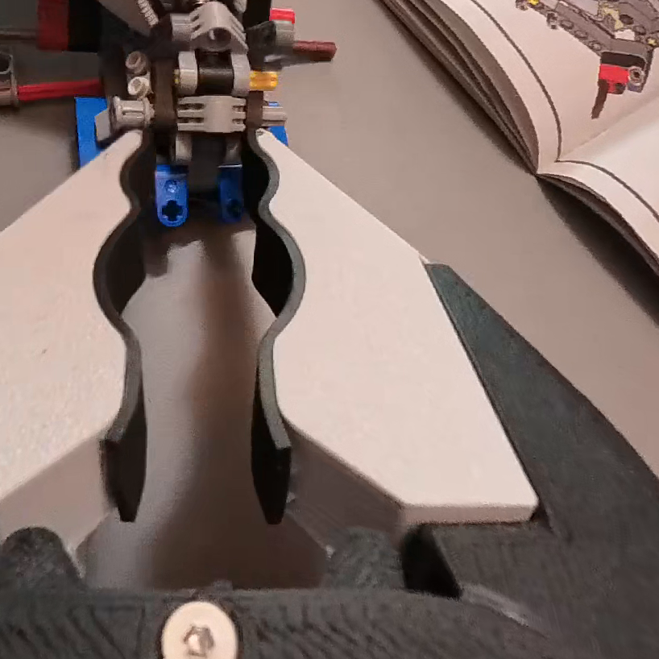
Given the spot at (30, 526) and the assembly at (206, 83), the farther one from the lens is the assembly at (206, 83).
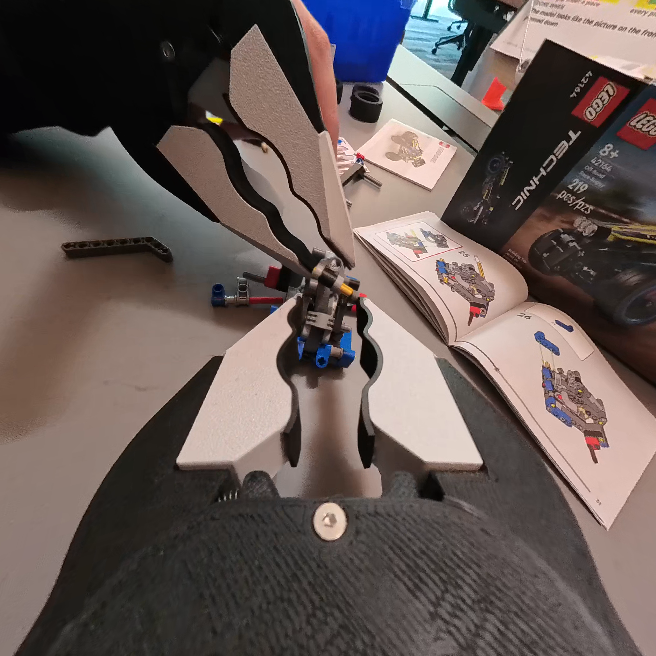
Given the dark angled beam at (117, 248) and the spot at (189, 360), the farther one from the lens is the dark angled beam at (117, 248).
